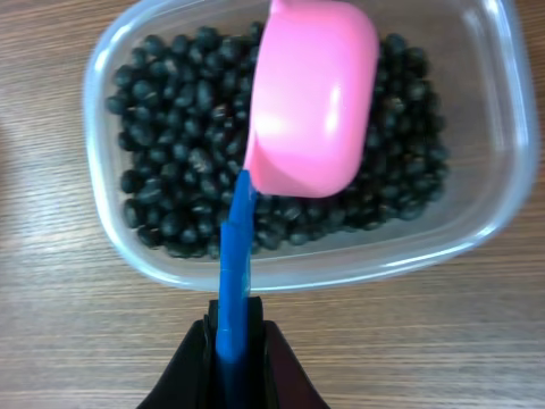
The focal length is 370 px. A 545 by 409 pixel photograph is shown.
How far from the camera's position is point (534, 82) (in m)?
0.21

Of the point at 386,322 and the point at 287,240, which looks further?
the point at 386,322

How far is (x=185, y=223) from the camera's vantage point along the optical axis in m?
0.14

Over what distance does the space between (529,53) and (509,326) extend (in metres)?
0.14

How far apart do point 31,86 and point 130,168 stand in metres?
0.13

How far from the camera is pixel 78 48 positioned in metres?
0.21

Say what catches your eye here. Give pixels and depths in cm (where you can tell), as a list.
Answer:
- beans (172, 135): 14.3 cm
- pink scoop (315, 97): 11.7 cm
- clear tub (139, 245)

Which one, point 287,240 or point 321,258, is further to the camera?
point 287,240

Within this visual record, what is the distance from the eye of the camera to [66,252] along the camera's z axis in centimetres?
21.0

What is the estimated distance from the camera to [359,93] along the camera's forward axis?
120 mm

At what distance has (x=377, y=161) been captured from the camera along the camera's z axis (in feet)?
0.57

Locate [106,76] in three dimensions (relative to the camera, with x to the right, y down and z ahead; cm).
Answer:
(-6.5, -5.0, 13.7)

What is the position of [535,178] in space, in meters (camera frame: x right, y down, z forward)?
(0.137, -0.013, 0.205)

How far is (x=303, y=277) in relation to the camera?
138 mm

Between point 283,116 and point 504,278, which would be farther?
point 504,278

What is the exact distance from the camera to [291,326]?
8.13 inches

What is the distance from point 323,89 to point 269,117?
0.061ft

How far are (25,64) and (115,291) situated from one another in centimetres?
15.1
